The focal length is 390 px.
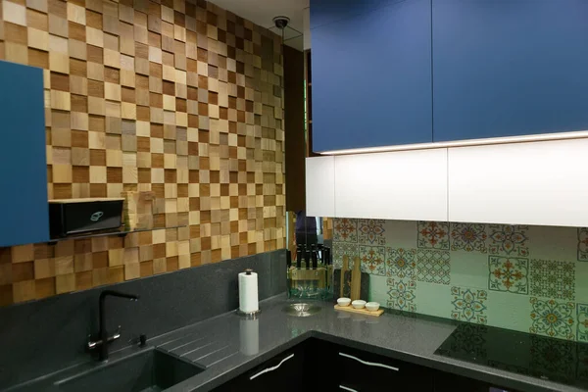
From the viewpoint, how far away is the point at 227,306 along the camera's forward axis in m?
2.29

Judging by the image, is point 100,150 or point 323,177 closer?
point 100,150

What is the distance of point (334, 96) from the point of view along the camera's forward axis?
2.01m

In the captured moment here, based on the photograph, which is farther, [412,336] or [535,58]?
[412,336]

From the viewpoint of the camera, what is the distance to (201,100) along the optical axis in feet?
7.08

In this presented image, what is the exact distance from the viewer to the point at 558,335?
1849 mm

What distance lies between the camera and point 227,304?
90.0 inches

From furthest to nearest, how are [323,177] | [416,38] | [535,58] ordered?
[323,177] → [416,38] → [535,58]

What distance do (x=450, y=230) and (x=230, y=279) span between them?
1267mm

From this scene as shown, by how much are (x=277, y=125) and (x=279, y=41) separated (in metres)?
0.59

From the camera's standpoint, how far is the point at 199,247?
2137 millimetres

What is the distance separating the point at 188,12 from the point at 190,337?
1689 millimetres

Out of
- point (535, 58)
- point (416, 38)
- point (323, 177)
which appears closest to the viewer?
point (535, 58)

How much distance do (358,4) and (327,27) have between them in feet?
0.62

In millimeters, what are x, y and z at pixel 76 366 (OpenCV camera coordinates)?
(-896, 702, 1614)

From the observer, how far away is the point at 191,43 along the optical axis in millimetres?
2107

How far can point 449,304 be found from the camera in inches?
83.1

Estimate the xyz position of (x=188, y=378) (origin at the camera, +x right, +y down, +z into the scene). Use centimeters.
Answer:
(-42, 72, 154)

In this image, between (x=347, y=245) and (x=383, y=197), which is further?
(x=347, y=245)

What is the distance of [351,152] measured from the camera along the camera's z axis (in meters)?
2.05

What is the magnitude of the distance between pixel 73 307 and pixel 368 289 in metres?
1.56

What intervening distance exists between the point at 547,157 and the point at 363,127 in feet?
2.55

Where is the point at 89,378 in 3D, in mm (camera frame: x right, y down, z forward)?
(-832, 744, 1592)
